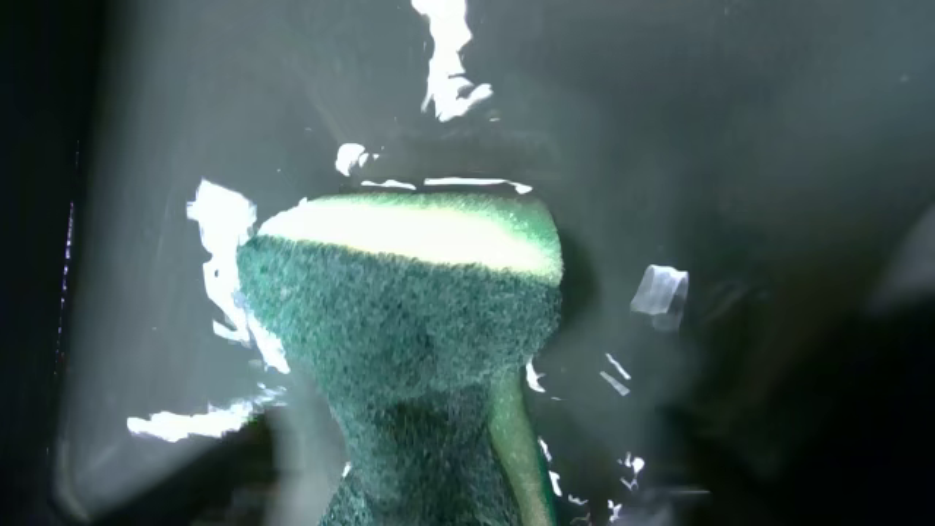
Wrist-cam up/down from the tool axis toward the green sponge at (401, 282) = Up
left or right from the gripper to the green sponge at (401, 282) = Left
